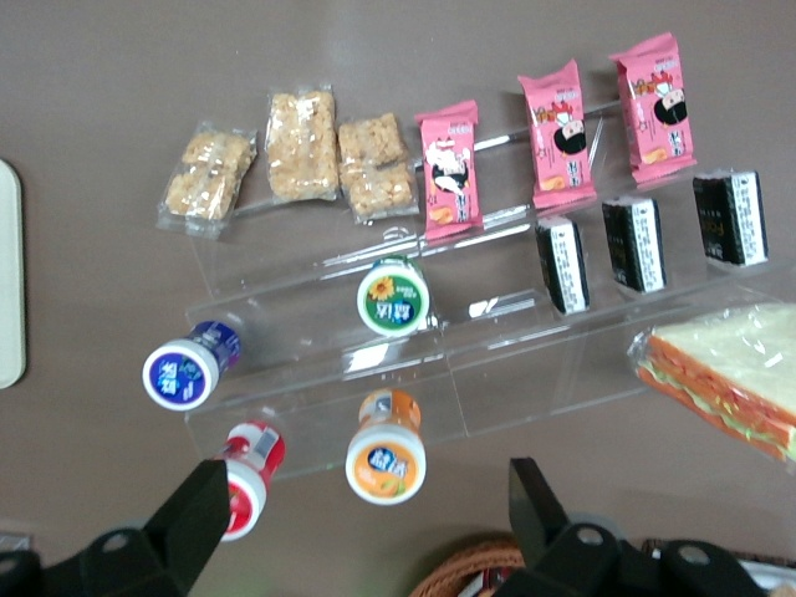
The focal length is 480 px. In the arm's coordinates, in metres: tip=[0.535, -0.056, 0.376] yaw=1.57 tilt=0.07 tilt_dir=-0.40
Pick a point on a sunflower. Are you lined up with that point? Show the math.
Sunflower: at (382, 289)
Spot straight below the gripper: (399, 313)
Error right in the picture ≈ -0.013 m
Error up in the picture ≈ 0.019 m
Picture right, in the arm's axes = (cos(yaw), sin(yaw)) = (cos(1.57), sin(1.57)) = (0.001, 1.000)
Picture up, in the arm's axes = (-sin(yaw), cos(yaw)) = (-1.000, 0.001)
Move = error right × picture right + error up × picture up = -0.013 × (0.001, 1.000) + 0.019 × (-1.000, 0.001) = (-0.019, -0.013) m
Target = tip + move = (0.535, -0.056) + (-0.019, -0.013) = (0.516, -0.069) m
Length of the move = √((-0.019)² + (-0.013)²) = 0.023 m
Lined up (within 0.02 m)? 0.023 ≥ 0.02, so no
